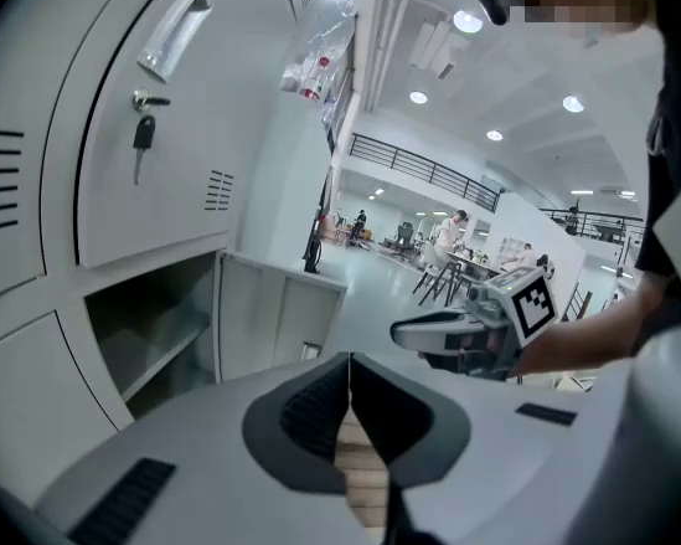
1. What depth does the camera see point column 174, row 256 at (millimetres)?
Approximately 207 millimetres.
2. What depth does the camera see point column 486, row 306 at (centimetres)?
Approximately 18.6 centimetres.
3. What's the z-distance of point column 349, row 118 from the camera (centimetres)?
Approximately 427.7 centimetres.
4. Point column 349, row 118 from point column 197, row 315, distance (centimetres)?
Approximately 588.7 centimetres.
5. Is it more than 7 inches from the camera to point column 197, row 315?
Yes.
